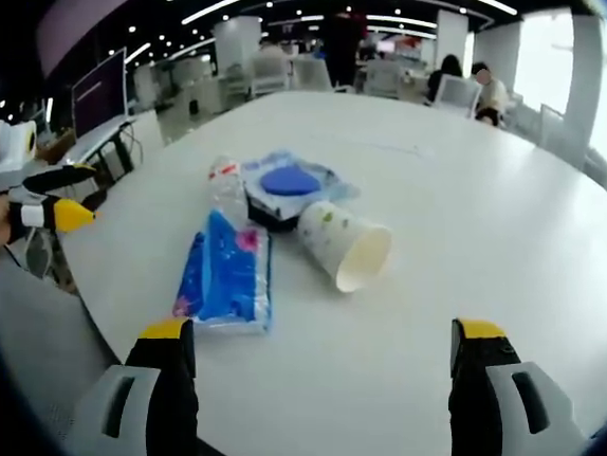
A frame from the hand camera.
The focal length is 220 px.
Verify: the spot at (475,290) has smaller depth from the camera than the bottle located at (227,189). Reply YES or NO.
YES

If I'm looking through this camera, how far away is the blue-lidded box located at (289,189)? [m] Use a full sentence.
The blue-lidded box located at (289,189) has a depth from the camera of 0.289 m.

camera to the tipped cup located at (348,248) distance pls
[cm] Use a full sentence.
The z-distance from the camera to the tipped cup located at (348,248) is 17.6 cm.

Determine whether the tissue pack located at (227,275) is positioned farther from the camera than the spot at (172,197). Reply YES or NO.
NO

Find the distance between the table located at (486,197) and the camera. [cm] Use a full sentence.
Looking through the camera, the table located at (486,197) is about 30.3 cm away.

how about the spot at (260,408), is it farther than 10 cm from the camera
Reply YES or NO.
YES

